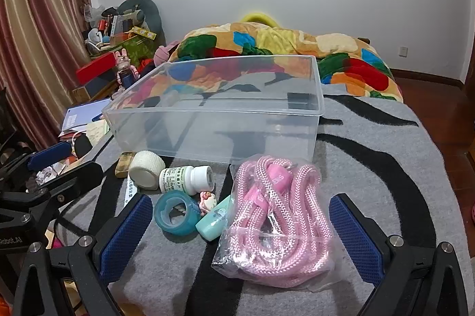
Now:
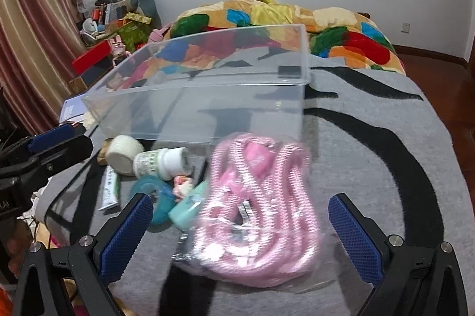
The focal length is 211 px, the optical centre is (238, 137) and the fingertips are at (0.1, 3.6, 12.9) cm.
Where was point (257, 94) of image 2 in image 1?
[271, 120]
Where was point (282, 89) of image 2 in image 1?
[295, 117]
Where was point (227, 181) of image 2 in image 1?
[253, 196]
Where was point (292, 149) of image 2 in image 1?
[307, 170]
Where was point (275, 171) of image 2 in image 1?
[294, 189]
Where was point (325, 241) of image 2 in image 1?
[337, 245]
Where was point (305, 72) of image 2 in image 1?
[321, 105]
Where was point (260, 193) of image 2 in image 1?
[283, 207]
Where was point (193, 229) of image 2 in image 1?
[227, 238]
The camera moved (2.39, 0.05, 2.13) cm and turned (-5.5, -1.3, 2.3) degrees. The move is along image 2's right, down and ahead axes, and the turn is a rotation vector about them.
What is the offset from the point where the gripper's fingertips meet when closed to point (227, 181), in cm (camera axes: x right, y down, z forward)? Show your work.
Match in image 1: (253, 196)
Lens distortion: small
With the camera's turn undone = (253, 196) rotated by (5.5, 1.3, -2.3) degrees = (259, 174)
Disparity in x = 259 - 227 = 32 px
Pixels from centre = 259 - 238 = 21 px
Depth = (focal length * move right - pixels from centre * move ahead) / disparity = (211 * 2.39 - 21 * 2.13) / 32 = (504.29 - 44.73) / 32 = 459.56 / 32 = 14.4 cm
Right of the camera = (x - centre x) * depth / focal length = (227 - 238) * 14.4 / 211 = -0.8 cm
Down from the camera = (y - centre y) * depth / focal length = (181 - 137) * 14.4 / 211 = 3.0 cm
From the fingertips = (right, down, depth) - fingertips = (-0.8, 3.0, 14.4) - (0.1, 3.6, 12.9) = (-0.9, -0.6, 1.5) cm
Would the fingertips close on that exact spot? no
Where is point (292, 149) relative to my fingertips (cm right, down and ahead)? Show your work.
Match in image 1: (307, 170)
Lens distortion: too large to triangulate
Depth by eye ≈ 14.8 cm
Right of the camera = (x - centre x) * depth / focal length = (292 - 238) * 14.8 / 211 = 3.8 cm
Down from the camera = (y - centre y) * depth / focal length = (149 - 137) * 14.8 / 211 = 0.8 cm
From the fingertips = (right, down, depth) - fingertips = (3.8, 0.8, 14.8) - (0.1, 3.6, 12.9) = (3.7, -2.8, 1.9) cm
Would the fingertips close on that exact spot? no
